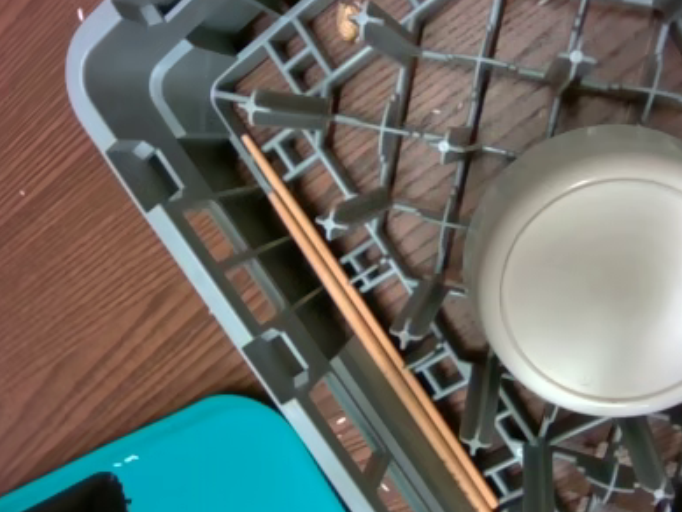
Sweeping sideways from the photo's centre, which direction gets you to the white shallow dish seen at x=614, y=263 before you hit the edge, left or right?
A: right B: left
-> A
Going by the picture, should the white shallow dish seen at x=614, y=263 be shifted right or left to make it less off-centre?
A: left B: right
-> A
